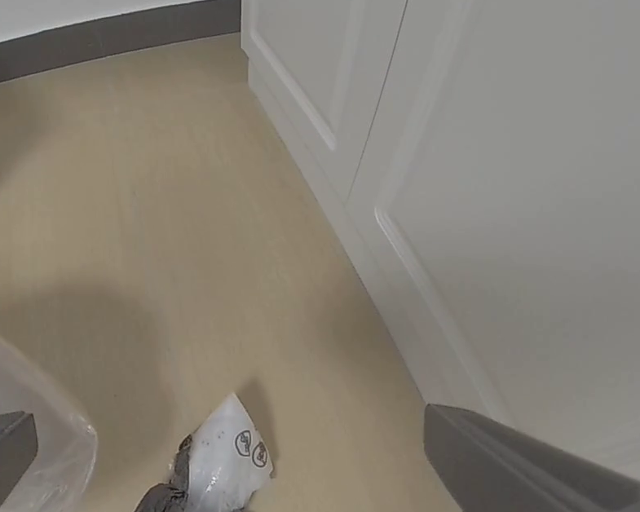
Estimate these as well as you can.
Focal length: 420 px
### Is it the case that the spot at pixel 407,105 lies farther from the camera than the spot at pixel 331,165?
No

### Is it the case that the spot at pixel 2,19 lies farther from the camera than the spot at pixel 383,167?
Yes

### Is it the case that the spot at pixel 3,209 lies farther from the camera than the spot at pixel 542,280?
Yes

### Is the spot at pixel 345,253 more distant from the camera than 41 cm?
Yes

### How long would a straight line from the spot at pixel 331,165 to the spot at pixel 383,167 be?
11.4 cm

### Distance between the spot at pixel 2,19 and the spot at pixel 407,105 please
78.1 cm

